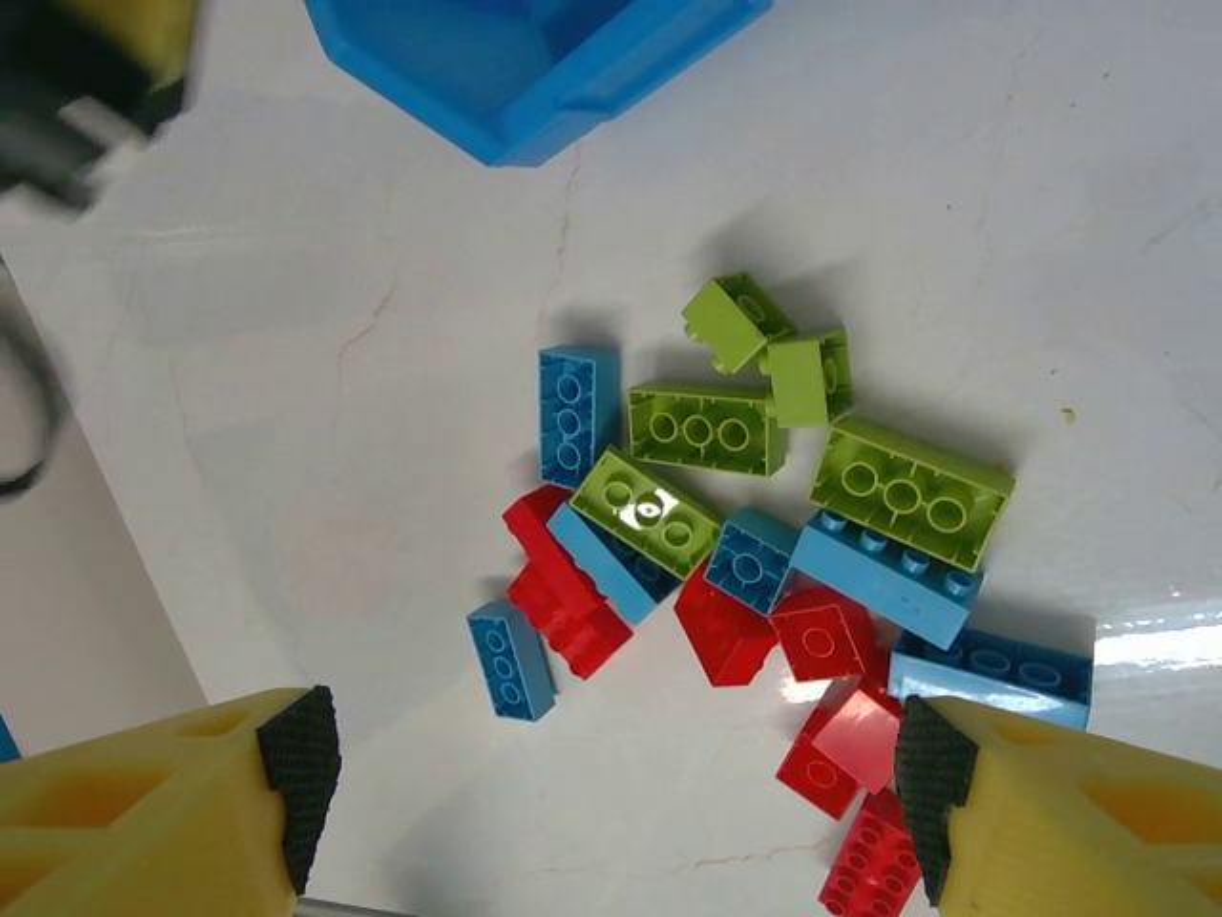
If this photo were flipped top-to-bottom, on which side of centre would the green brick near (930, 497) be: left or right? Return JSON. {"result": "right"}
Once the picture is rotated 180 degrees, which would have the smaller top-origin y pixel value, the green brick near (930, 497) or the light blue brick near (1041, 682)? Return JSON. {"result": "the light blue brick"}
